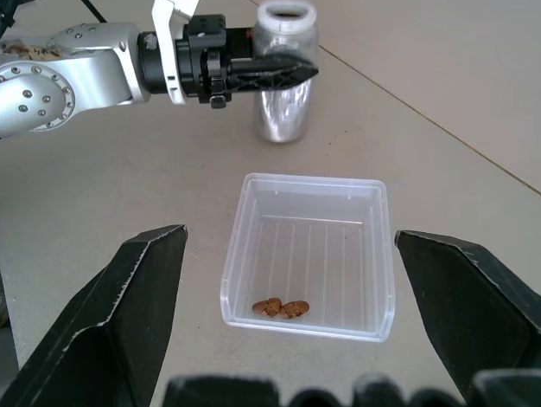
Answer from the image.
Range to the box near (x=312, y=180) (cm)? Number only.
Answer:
25.8
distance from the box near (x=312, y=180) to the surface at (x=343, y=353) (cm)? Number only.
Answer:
12.2
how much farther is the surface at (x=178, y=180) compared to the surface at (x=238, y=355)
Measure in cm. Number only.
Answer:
8.5
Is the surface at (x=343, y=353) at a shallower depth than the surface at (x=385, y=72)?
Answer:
yes
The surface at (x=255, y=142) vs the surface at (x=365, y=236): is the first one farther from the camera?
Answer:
yes
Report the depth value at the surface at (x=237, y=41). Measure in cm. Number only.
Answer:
26.2
